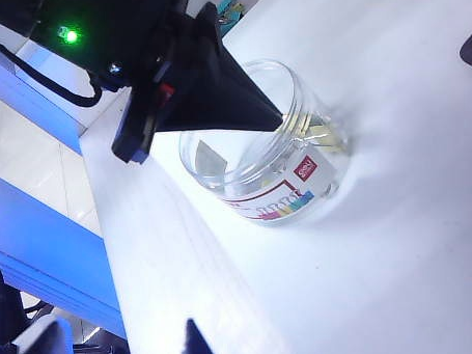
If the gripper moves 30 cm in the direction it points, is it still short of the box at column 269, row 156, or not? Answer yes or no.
No.
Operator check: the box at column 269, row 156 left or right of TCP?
Right.
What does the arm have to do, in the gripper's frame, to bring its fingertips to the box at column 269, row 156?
Right: 6.6 cm / down: 7.7 cm / forward: 18.2 cm.
